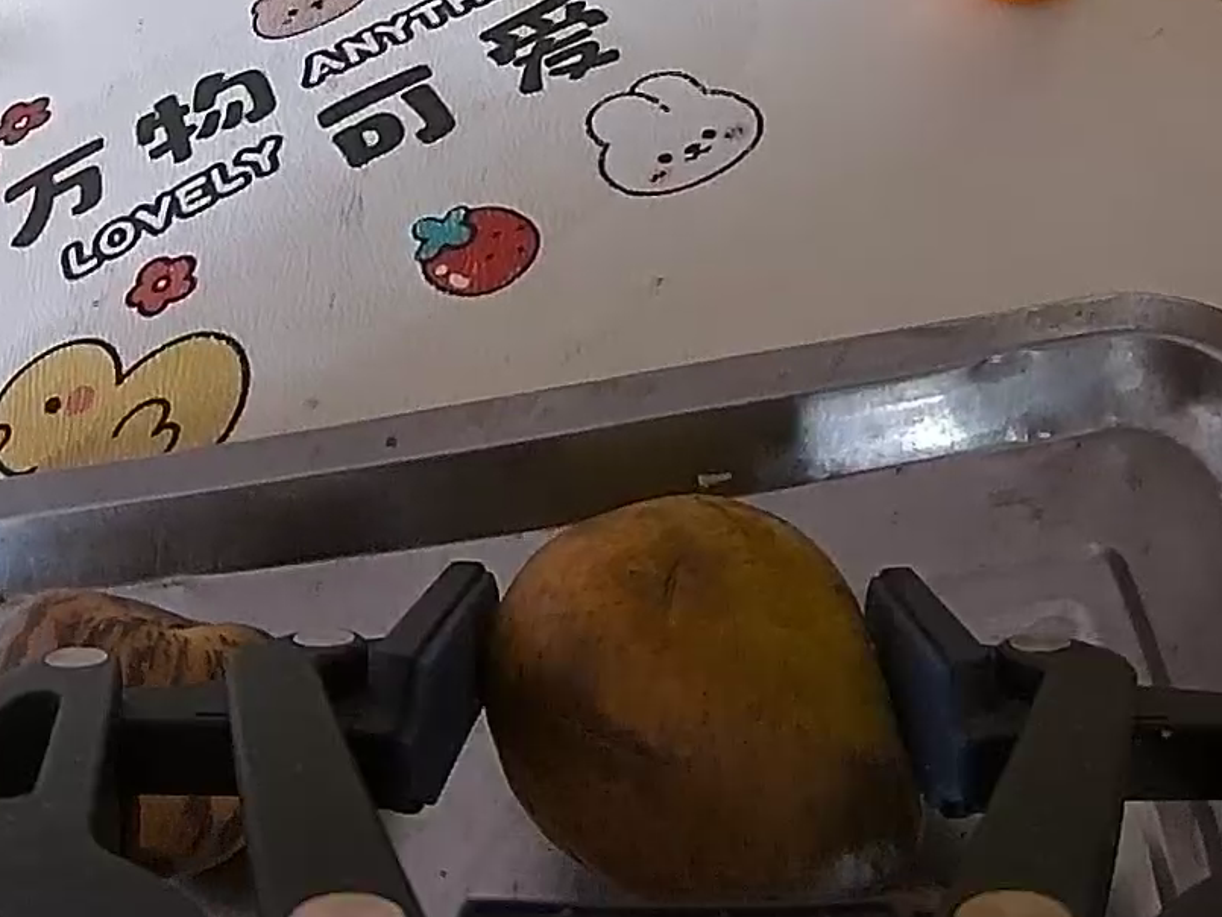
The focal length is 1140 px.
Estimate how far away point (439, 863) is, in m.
0.161
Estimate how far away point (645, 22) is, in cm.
29.2
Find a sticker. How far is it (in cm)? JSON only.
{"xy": [665, 135], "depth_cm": 26.3}
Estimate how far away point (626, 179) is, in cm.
25.6
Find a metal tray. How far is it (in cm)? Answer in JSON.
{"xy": [1137, 478], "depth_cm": 18.9}
